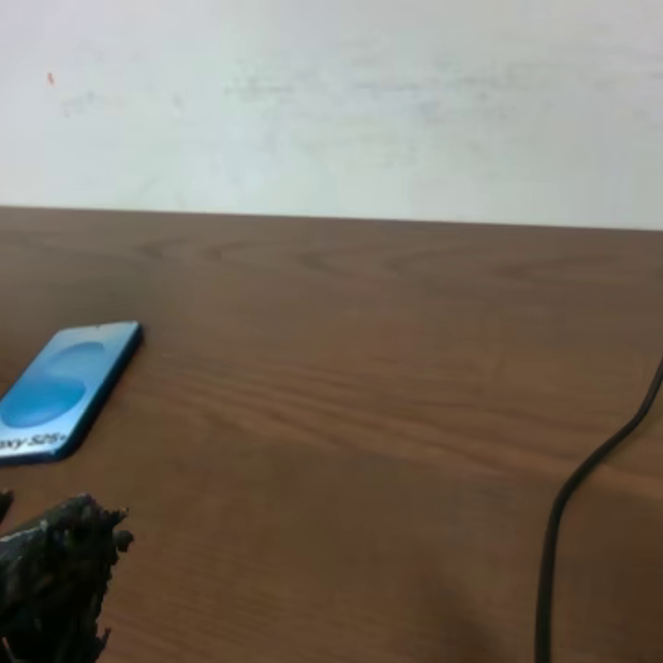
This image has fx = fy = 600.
Operator: The distance from the gripper fingertips to the phone is what? Roughly is fine.
Robot: approx. 37 cm
